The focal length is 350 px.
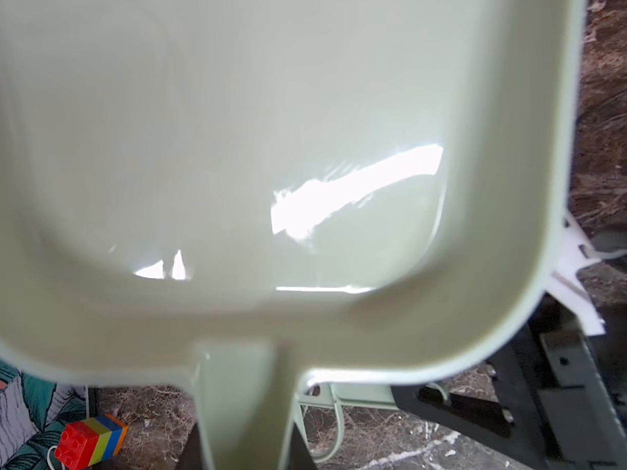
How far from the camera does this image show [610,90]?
1.340 ft

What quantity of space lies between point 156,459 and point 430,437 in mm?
289

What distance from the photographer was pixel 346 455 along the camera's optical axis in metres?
0.346

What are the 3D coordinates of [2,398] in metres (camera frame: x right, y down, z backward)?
(-0.344, 0.171, -0.323)

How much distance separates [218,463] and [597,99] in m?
0.478

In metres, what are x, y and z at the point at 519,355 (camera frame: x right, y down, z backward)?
(0.093, 0.053, -0.184)

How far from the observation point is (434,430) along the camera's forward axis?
1.129ft

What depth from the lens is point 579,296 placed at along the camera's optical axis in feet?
0.605

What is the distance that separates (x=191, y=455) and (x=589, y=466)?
6.34 inches

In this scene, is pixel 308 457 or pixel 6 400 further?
pixel 6 400

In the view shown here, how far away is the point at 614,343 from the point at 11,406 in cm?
51.0

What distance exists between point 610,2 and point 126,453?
70.1 centimetres

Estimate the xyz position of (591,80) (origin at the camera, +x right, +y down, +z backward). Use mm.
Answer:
(271, -144, -414)

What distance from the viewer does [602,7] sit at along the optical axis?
1.424ft

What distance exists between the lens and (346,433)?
351mm

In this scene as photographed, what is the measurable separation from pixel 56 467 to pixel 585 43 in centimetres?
69.0

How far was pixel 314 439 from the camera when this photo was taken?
35.2cm

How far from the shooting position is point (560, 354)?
0.161 meters

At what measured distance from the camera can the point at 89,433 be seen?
1.074 ft
